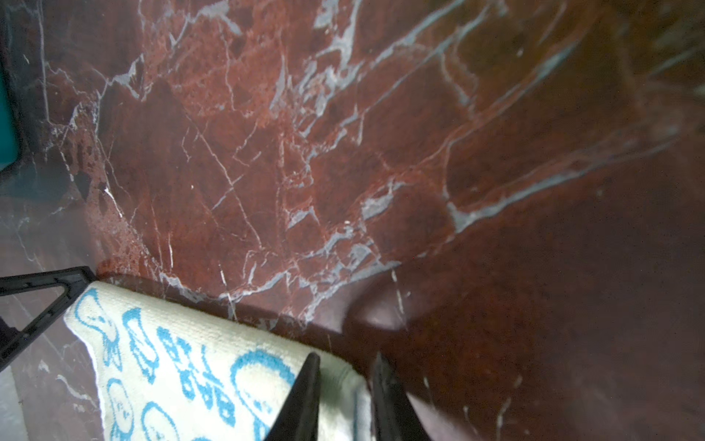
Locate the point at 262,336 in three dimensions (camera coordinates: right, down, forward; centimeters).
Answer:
(-3.9, 5.1, 12.0)

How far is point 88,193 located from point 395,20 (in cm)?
25.3

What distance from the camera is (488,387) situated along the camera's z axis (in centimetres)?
8.0

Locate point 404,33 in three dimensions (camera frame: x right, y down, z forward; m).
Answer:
(0.019, -0.055, 0.077)

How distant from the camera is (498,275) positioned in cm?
7.5

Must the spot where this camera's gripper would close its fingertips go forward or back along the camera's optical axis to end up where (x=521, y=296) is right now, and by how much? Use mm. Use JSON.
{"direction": "back", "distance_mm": 22}

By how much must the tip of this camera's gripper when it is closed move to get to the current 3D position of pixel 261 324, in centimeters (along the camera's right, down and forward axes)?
(-4.0, -0.2, 3.1)

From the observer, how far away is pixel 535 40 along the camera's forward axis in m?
0.064

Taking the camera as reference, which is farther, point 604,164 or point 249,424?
point 249,424

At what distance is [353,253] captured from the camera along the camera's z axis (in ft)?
0.315

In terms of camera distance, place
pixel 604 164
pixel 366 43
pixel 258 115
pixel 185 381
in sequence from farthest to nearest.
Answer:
pixel 185 381 → pixel 258 115 → pixel 366 43 → pixel 604 164

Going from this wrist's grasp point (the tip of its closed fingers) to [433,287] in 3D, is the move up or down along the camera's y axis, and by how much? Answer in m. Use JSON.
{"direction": "up", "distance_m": 0.030}

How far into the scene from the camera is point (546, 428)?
2.92 inches

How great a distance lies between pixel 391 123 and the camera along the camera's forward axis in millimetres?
83

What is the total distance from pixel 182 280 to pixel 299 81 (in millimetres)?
130

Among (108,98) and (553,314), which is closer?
(553,314)

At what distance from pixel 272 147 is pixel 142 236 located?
0.128 m

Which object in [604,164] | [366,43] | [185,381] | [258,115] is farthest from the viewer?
[185,381]

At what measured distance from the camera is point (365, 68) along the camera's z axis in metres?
0.084

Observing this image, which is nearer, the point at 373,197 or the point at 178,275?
the point at 373,197

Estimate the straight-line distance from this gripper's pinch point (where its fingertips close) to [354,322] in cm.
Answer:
1.5

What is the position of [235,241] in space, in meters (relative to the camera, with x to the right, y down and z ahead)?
(-0.055, 0.009, 0.126)

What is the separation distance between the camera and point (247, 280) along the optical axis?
126 millimetres

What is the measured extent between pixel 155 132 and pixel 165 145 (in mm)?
12

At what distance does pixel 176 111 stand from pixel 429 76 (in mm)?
130

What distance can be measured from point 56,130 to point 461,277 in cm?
32.1

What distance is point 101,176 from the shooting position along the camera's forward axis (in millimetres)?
184
